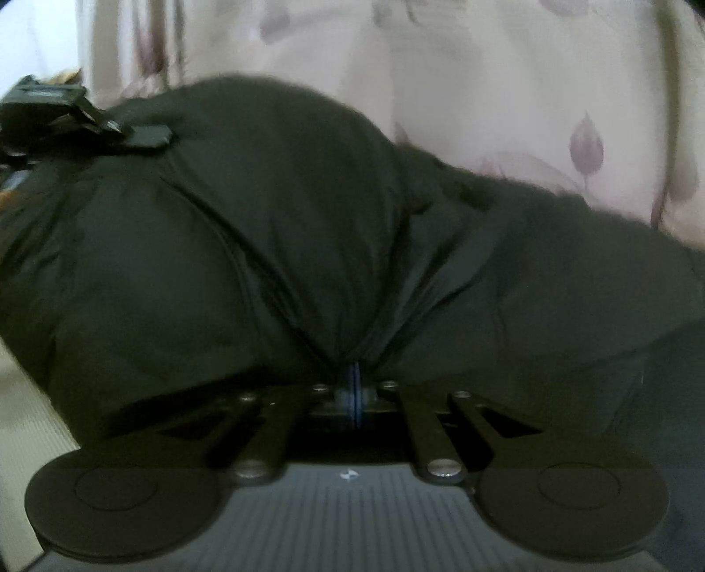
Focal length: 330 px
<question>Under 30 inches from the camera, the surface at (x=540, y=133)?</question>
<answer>yes</answer>
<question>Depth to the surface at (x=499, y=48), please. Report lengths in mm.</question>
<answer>275</answer>
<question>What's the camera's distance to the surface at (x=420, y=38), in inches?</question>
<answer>12.8</answer>
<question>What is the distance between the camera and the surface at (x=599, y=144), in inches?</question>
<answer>11.3</answer>
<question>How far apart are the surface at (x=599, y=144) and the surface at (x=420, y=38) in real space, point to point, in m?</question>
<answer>0.265</answer>
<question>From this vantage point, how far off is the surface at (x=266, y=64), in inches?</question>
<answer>16.4</answer>
